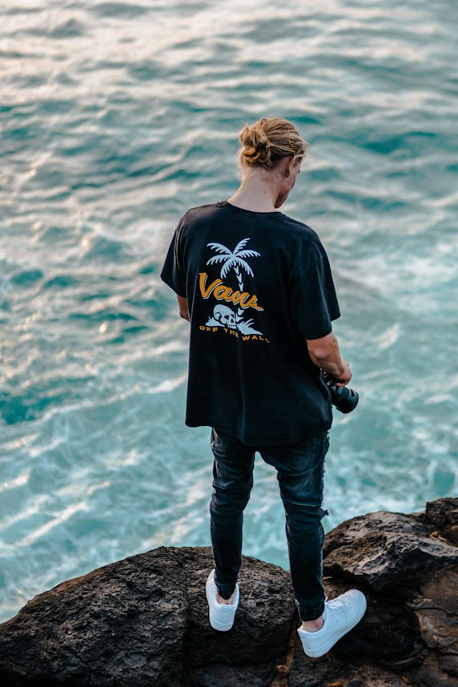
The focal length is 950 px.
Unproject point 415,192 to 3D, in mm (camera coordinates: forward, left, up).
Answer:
(11049, -2185, 1772)

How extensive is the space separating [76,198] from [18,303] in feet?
7.57

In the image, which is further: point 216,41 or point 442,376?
point 216,41

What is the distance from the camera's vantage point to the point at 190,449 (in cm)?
741

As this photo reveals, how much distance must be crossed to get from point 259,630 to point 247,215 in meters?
1.89

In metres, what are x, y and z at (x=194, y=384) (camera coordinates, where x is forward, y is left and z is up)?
(3.61, 0.13, -0.16)

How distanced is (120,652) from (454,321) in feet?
18.4

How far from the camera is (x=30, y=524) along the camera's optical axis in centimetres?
662

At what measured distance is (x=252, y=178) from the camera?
330 centimetres

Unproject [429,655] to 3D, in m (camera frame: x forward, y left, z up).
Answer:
(4.08, -0.86, -1.33)

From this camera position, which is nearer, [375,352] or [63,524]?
[63,524]

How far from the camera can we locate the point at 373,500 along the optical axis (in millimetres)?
6786

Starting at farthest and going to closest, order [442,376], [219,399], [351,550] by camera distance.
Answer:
[442,376] → [351,550] → [219,399]

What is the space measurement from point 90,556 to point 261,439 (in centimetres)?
329

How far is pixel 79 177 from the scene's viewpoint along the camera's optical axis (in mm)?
11321

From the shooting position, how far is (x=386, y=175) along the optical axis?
1149cm

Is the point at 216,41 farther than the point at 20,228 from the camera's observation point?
Yes

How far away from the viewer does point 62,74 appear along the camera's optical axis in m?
13.9

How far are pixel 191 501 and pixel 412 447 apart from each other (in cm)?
175

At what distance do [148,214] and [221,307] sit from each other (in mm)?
7457

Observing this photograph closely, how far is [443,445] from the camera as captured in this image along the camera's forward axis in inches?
287

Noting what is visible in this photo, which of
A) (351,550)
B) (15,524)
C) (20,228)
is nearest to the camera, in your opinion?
(351,550)

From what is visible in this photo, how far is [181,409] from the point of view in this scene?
25.7ft
